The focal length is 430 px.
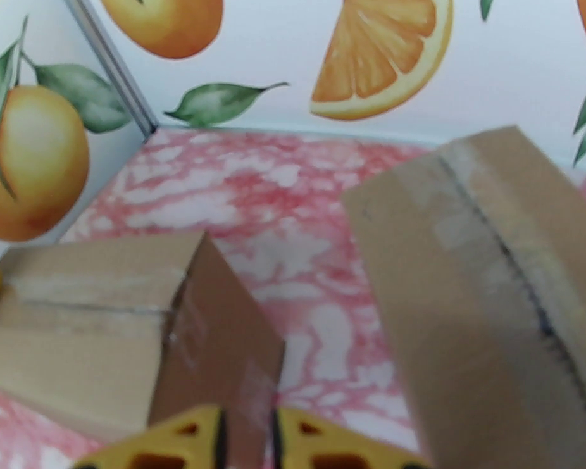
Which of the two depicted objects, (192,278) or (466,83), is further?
(466,83)

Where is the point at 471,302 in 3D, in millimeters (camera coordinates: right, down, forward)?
(81, 31, 175)

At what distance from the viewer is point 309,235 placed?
46.7cm

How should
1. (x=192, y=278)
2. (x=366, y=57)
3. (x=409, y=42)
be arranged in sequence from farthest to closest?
(x=366, y=57) > (x=409, y=42) > (x=192, y=278)

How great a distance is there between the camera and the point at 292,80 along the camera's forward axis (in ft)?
1.865

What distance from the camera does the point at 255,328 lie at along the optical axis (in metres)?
0.321

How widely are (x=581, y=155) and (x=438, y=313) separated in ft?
1.281

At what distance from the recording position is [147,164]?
682 millimetres

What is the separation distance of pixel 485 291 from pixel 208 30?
0.544 metres

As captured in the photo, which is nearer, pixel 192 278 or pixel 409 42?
pixel 192 278

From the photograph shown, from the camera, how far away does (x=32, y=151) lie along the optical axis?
624mm

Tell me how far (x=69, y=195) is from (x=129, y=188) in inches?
6.48

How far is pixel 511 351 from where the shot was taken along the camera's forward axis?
152mm

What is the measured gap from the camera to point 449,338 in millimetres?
169

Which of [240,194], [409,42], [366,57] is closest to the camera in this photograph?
[409,42]

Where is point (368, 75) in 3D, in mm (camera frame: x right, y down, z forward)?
(98, -198, 499)

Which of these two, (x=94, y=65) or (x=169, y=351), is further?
(x=94, y=65)

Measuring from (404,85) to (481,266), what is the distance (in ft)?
1.192

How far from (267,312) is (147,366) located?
0.216 meters

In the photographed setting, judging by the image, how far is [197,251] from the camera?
25.4 centimetres

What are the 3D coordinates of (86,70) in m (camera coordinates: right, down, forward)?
(-0.380, -0.306, 0.673)

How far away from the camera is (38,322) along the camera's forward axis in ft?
0.814

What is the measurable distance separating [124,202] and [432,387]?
57.9cm
